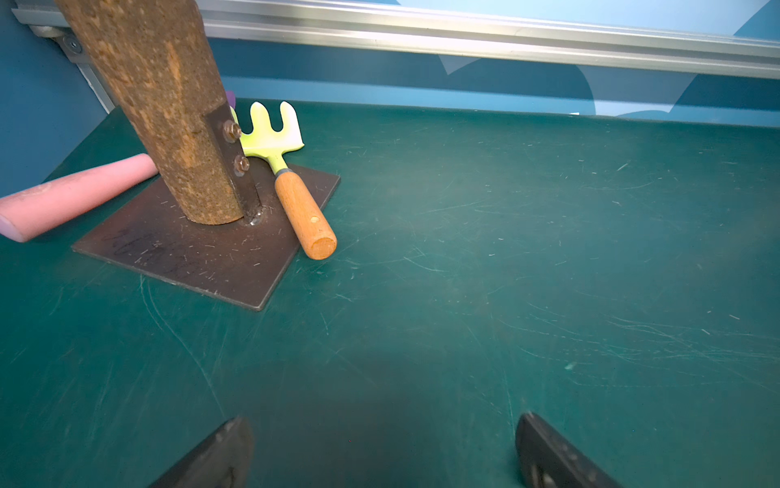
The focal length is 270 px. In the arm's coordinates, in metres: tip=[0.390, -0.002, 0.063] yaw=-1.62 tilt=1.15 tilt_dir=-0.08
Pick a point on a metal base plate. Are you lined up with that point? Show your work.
Metal base plate: pixel (186, 253)
Spot straight below the gripper: (378, 433)
Gap right in the image ~ -0.134 m
Gap up in the image ~ 0.098 m
Image right, in the arm's axes = (cos(yaw), sin(yaw)) = (cos(-1.62), sin(-1.62)) = (-0.049, -0.999)
Image up, in the arm's axes = (-sin(yaw), cos(yaw)) = (0.999, -0.049)
Move = gap right * image right + gap up * image up = -0.134 * (-0.049, -0.999) + 0.098 * (0.999, -0.049) = (0.104, 0.129) m
Goal = tip + move = (0.390, -0.002) + (0.104, 0.129) = (0.494, 0.127) m
Length of the move = sqrt(0.104**2 + 0.129**2) = 0.166 m
Lined up (within 0.02 m)? 0.166 >= 0.02, so no
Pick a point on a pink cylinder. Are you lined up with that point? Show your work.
Pink cylinder: pixel (71, 199)
Spot straight below the gripper: (378, 433)
Gap right in the image ~ -0.219 m
Gap up in the image ~ 0.128 m
Image right, in the arm's axes = (cos(yaw), sin(yaw)) = (cos(-1.62), sin(-1.62)) = (-0.049, -0.999)
Image up, in the arm's axes = (-sin(yaw), cos(yaw)) = (0.999, -0.049)
Move = gap right * image right + gap up * image up = -0.219 * (-0.049, -0.999) + 0.128 * (0.999, -0.049) = (0.139, 0.213) m
Goal = tip + move = (0.390, -0.002) + (0.139, 0.213) = (0.529, 0.211) m
Length of the move = sqrt(0.139**2 + 0.213**2) = 0.254 m
Lined up (within 0.02 m)? 0.254 >= 0.02, so no
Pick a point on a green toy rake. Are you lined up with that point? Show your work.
Green toy rake: pixel (295, 199)
Spot straight below the gripper: (378, 433)
Gap right in the image ~ -0.063 m
Gap up in the image ~ 0.131 m
Image right, in the arm's axes = (cos(yaw), sin(yaw)) = (cos(-1.62), sin(-1.62)) = (-0.049, -0.999)
Image up, in the arm's axes = (-sin(yaw), cos(yaw)) = (0.999, -0.049)
Move = gap right * image right + gap up * image up = -0.063 * (-0.049, -0.999) + 0.131 * (0.999, -0.049) = (0.134, 0.057) m
Goal = tip + move = (0.390, -0.002) + (0.134, 0.057) = (0.524, 0.055) m
Length of the move = sqrt(0.134**2 + 0.057**2) = 0.146 m
Lined up (within 0.02 m)? 0.146 >= 0.02, so no
